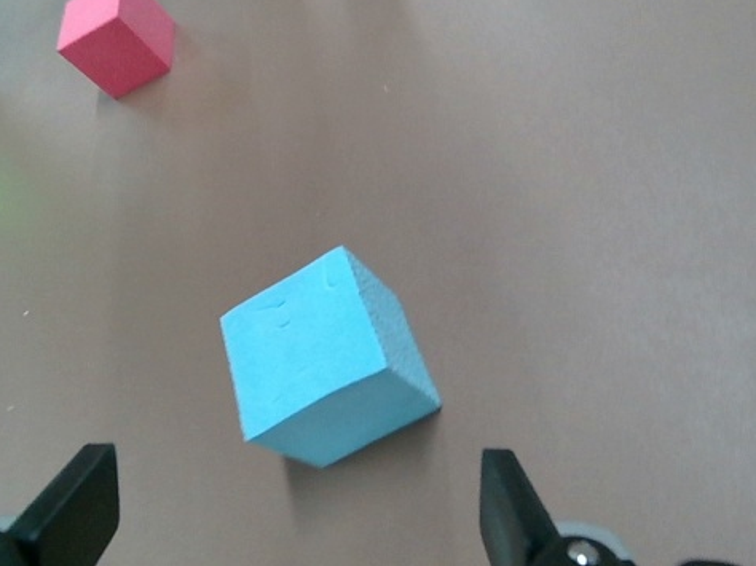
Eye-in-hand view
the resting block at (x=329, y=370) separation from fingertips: 6.6 centimeters
